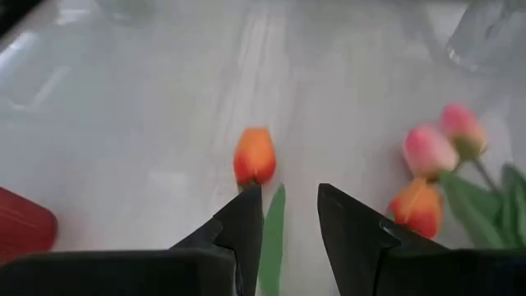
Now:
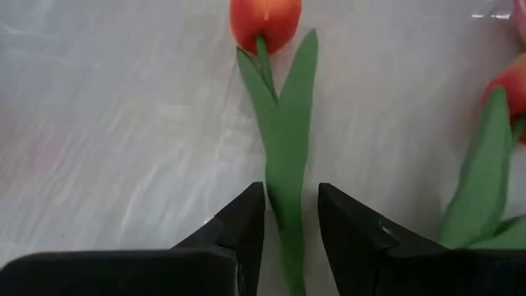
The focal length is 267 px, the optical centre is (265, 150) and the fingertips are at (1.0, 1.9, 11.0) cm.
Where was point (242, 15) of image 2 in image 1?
[242, 169]
